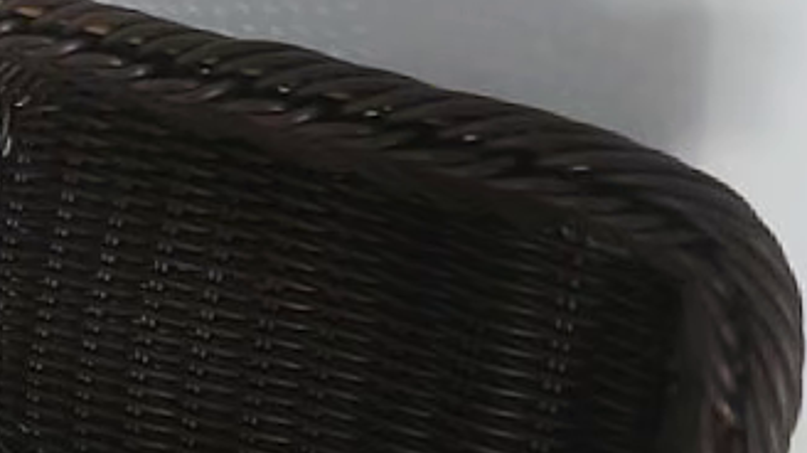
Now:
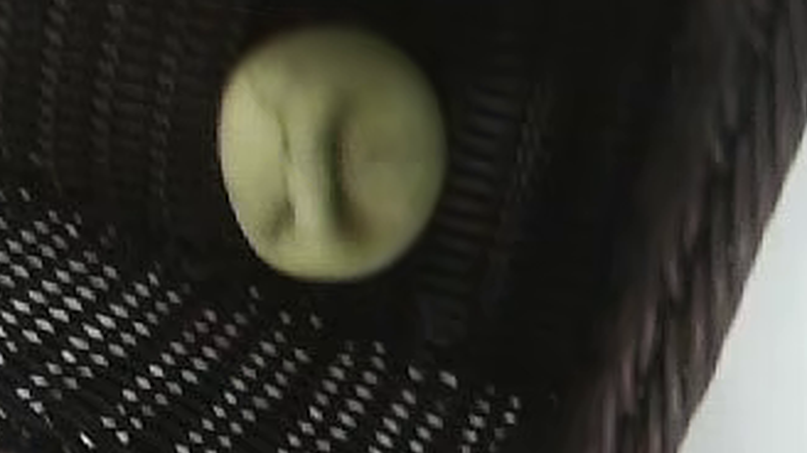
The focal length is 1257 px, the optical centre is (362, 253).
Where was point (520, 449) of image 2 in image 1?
out of view
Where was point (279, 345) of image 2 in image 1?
out of view
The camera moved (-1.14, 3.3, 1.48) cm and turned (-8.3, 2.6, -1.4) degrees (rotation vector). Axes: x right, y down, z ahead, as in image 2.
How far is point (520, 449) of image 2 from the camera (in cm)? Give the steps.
Match in image 1: out of view, so can't triangulate
Estimated depth ≈ 31.9 cm
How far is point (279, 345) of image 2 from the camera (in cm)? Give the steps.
Match in image 1: out of view, so can't triangulate
Estimated depth ≈ 35.1 cm
